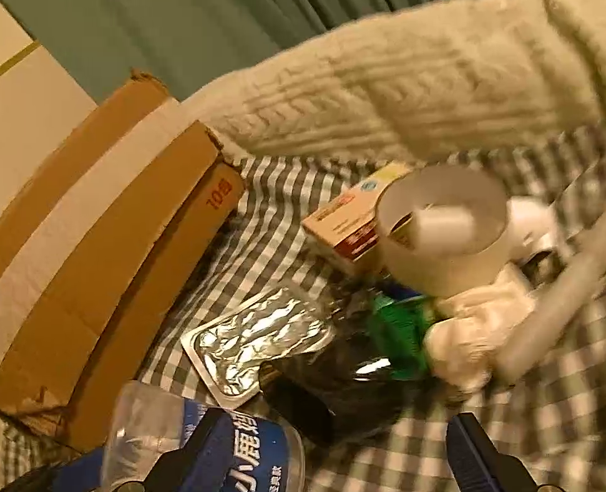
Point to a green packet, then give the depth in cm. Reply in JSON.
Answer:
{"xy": [399, 334], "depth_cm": 18.6}

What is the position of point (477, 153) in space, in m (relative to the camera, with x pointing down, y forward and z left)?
(-0.080, 0.282, -0.138)

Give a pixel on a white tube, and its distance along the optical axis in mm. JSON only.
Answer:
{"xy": [561, 297], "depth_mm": 169}

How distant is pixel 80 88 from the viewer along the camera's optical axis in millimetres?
832

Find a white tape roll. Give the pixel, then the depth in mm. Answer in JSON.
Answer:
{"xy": [442, 231], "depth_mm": 222}

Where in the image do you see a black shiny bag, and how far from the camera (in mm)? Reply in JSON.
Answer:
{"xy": [342, 390], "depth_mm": 172}

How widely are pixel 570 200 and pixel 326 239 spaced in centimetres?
18.3

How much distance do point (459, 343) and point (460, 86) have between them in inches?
8.83

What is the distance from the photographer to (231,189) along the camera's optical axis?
1.095 ft

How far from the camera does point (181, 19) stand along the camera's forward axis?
3.969 feet

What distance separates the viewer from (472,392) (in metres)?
0.170

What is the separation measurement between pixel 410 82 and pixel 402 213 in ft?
0.481

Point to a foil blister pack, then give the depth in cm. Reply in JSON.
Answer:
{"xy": [258, 343], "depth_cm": 24.2}

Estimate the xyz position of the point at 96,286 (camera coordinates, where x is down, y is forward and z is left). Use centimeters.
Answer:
(2.1, 22.9, 13.9)

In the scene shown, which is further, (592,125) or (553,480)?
(592,125)

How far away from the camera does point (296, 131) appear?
375 millimetres

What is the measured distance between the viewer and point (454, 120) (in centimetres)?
28.6

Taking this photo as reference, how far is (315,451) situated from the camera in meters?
0.195

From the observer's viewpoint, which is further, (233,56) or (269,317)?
(233,56)

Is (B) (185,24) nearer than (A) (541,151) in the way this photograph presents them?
No

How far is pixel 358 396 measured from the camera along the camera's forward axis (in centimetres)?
17.0

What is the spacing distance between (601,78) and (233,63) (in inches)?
56.70
